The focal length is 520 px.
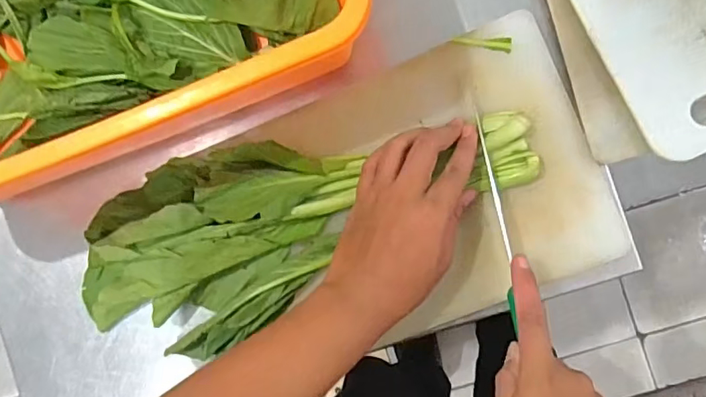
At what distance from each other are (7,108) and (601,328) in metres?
1.302

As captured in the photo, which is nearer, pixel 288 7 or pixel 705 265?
pixel 288 7

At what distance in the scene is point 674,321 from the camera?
1255 millimetres

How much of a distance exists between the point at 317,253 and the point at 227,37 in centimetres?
20.9

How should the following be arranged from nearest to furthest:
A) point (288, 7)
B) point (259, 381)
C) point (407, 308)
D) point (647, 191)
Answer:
point (259, 381) → point (407, 308) → point (288, 7) → point (647, 191)

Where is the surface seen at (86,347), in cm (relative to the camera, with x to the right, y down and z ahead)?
(-26.2, 14.6, 51.2)

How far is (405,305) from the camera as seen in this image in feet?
1.332

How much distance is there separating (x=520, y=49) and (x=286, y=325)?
304mm

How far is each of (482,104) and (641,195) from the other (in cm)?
97.9

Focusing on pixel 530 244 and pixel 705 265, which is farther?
pixel 705 265

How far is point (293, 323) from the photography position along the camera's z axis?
371 mm

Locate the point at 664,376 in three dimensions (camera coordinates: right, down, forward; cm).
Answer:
(76.2, 43.5, 127.4)

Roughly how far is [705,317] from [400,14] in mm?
1214

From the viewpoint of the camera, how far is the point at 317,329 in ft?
1.217

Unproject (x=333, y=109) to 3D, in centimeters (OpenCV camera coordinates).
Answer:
(-1.8, -8.2, 48.2)

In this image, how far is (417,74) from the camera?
470 millimetres

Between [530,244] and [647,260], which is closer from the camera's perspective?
[530,244]

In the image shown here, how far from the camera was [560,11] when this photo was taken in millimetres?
443

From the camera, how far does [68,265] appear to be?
506 mm

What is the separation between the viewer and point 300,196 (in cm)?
46.2

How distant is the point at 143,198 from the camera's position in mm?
483

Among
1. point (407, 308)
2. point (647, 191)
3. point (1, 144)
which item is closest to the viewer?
point (407, 308)

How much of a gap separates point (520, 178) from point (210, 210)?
10.50 inches
